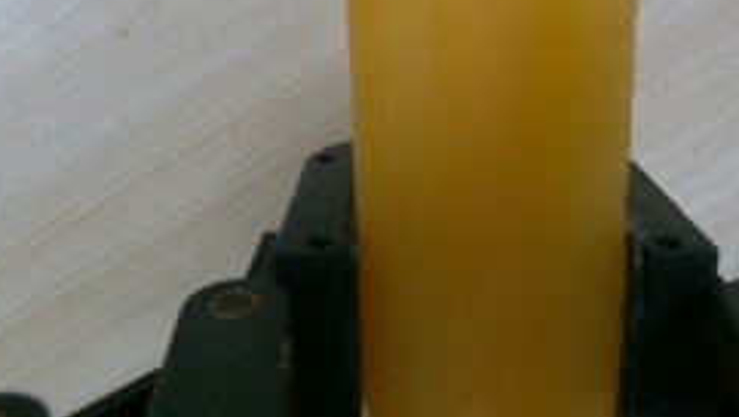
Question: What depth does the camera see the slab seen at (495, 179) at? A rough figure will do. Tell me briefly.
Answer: It's 7 cm away.

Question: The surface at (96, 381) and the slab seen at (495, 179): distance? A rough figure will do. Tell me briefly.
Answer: 16 cm

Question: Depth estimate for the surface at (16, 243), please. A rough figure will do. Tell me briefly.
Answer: Its depth is about 18 cm.

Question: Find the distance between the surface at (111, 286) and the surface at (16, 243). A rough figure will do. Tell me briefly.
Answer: 3 cm

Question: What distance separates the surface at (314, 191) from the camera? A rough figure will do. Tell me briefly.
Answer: Maybe 9 cm.

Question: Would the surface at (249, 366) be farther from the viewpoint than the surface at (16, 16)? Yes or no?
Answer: no

